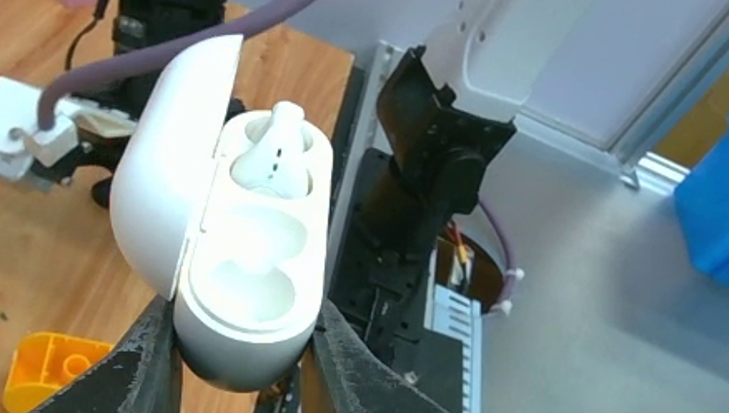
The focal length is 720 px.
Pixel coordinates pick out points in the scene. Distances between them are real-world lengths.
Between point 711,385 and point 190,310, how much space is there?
608 mm

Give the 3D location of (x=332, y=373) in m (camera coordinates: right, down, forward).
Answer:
(-0.005, 0.024, 0.102)

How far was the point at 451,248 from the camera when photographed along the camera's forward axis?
0.61 m

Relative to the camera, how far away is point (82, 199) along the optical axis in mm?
470

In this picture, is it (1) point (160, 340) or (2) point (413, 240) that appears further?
(2) point (413, 240)

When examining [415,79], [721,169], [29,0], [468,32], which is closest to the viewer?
[468,32]

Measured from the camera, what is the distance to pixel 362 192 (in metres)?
0.59

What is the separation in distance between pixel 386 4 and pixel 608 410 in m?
0.46

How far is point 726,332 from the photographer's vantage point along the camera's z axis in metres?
0.69

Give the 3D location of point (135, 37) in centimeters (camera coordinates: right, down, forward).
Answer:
(-11.4, -8.4, 34.6)

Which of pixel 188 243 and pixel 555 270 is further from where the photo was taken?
pixel 555 270

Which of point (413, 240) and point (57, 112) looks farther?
point (413, 240)

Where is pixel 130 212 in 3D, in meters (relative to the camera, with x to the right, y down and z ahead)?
(-0.036, 0.001, 0.108)

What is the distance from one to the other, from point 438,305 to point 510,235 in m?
0.14

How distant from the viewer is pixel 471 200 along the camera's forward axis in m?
0.51

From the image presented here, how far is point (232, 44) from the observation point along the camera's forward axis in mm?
136

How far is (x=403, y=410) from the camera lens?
0.297 feet

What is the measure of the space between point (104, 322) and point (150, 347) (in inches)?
13.01

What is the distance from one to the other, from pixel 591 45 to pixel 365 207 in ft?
1.16

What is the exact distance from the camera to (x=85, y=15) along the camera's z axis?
24.45 inches

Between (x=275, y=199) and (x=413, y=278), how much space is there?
422mm

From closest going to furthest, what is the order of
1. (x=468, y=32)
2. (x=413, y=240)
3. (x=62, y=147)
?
(x=62, y=147) → (x=468, y=32) → (x=413, y=240)

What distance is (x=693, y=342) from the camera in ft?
2.14
